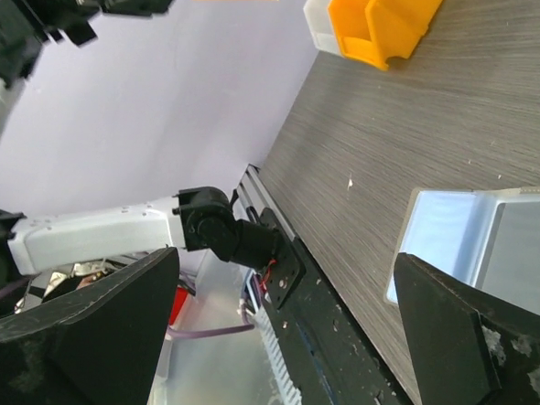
How far is the orange bin at pixel (381, 21) beyond where the jaws currently end, along the gripper axis? Tell me briefly.
The axial distance from the jaws to the orange bin at pixel (381, 21) is 33.6 cm.
gripper has to go right for the orange bin at pixel (381, 21)? (Y/N)
Y.
